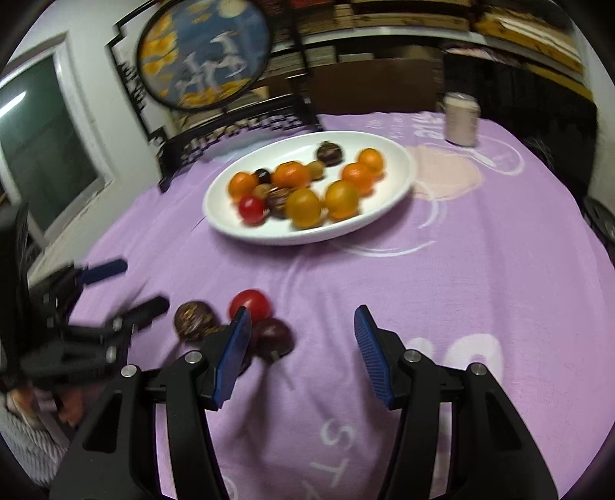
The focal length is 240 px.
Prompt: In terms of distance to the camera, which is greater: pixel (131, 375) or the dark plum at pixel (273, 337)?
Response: the dark plum at pixel (273, 337)

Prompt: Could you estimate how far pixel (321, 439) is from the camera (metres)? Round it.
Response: 0.10 metres

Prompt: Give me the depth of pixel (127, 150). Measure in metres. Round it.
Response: 0.99 metres

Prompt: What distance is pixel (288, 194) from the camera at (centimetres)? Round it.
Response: 24 centimetres

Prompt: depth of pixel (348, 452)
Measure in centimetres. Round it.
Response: 10 centimetres

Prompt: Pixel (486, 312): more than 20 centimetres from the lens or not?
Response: no

